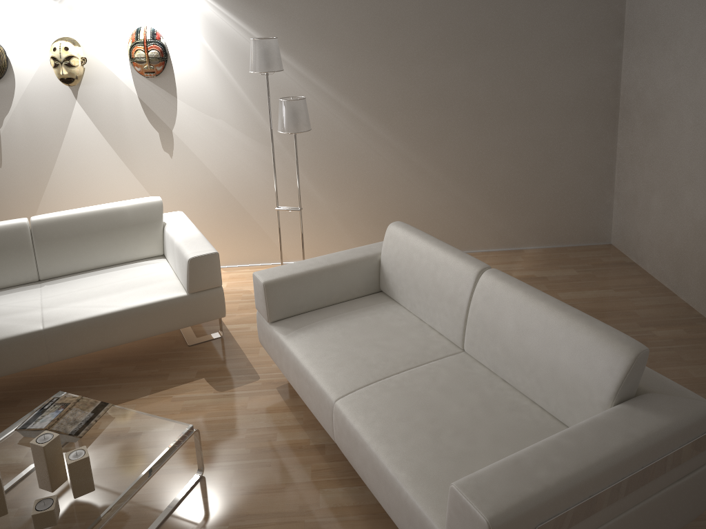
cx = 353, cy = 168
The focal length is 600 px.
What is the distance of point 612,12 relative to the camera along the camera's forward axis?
4172 mm

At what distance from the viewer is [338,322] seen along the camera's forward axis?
278cm

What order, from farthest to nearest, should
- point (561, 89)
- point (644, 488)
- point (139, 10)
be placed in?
point (561, 89) > point (139, 10) > point (644, 488)

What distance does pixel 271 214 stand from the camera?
4405mm

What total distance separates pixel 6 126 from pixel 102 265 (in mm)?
1394

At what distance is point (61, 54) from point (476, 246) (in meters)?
3.19

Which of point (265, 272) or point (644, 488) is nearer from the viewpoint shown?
point (644, 488)

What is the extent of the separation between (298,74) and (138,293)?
70.9 inches

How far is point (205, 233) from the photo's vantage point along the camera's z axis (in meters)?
4.41

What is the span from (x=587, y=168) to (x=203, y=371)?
9.85 feet

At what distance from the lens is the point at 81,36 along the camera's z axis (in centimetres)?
404

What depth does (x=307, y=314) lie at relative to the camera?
289 cm

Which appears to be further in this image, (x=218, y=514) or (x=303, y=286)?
(x=303, y=286)

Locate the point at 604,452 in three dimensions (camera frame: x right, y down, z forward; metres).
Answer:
(0.68, 0.78, 1.65)

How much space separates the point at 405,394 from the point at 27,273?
2321mm

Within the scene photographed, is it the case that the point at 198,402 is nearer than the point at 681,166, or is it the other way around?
the point at 198,402

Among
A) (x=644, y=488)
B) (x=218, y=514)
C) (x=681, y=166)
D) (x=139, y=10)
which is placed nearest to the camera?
(x=644, y=488)

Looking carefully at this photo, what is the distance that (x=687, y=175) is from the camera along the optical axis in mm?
3556

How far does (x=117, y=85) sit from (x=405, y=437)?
3134 mm

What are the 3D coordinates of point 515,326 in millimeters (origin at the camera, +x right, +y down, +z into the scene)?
(601, 589, 2236)

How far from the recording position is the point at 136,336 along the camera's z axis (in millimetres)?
3106

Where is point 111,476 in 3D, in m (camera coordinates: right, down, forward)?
(-0.84, 1.07, 2.10)

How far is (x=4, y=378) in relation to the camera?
3.18 m
